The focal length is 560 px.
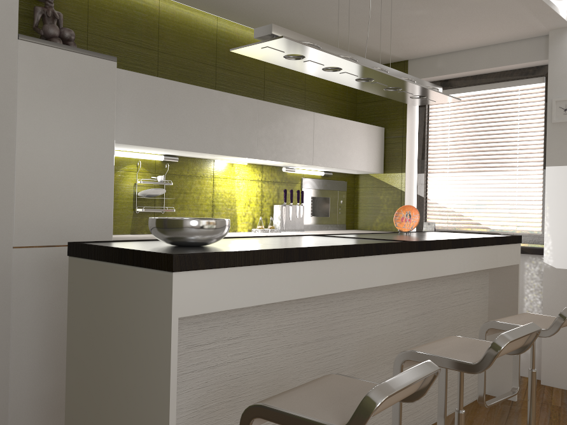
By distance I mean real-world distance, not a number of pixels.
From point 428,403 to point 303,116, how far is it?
7.49 feet

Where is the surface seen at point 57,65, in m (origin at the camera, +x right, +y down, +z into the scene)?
(-1.14, -0.74, 2.81)

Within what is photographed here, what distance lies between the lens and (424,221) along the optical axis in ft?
17.2

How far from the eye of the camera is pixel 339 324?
8.87ft

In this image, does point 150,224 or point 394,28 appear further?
point 394,28

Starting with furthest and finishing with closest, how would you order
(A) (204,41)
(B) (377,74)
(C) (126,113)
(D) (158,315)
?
1. (A) (204,41)
2. (C) (126,113)
3. (B) (377,74)
4. (D) (158,315)

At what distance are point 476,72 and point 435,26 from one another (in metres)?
0.84

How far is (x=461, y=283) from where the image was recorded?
3692 millimetres

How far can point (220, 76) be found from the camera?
423 cm

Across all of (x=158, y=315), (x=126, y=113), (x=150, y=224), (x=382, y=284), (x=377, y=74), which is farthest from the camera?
(x=126, y=113)

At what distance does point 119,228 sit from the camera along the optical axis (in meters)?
3.63

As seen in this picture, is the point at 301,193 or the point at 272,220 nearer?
the point at 272,220

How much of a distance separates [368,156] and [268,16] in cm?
166

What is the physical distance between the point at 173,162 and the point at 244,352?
2.02 metres

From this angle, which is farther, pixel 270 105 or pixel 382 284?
pixel 270 105

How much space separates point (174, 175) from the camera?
394cm

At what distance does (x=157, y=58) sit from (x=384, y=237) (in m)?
1.95

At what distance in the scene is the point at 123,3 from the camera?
142 inches

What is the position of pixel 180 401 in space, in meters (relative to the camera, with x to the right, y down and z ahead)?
(-0.37, 0.67, 2.00)

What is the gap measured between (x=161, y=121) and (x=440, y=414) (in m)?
2.25

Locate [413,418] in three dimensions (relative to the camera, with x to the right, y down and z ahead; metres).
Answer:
(0.74, 1.18, 3.25)

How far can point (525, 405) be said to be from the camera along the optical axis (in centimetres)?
382

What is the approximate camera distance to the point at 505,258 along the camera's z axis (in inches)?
146
